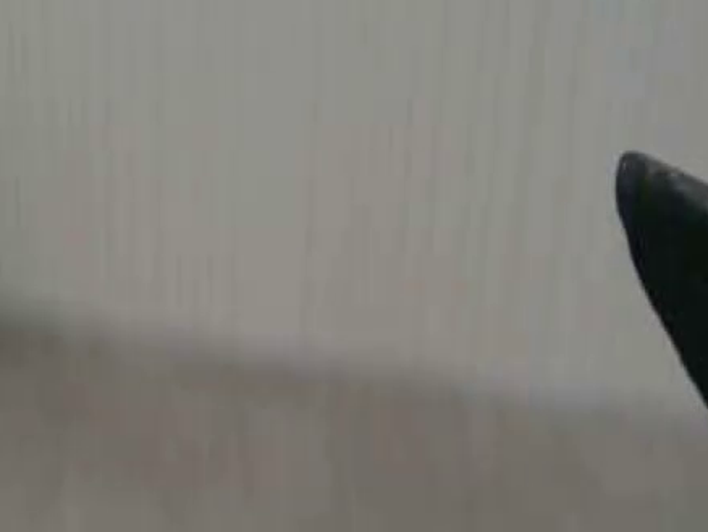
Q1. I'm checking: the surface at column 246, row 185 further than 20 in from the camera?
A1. Yes

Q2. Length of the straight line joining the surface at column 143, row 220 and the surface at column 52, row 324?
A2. Approximately 17.4 cm

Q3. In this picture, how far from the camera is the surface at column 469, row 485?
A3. Approximately 88.6 cm

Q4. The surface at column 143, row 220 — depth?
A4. Approximately 98.4 cm

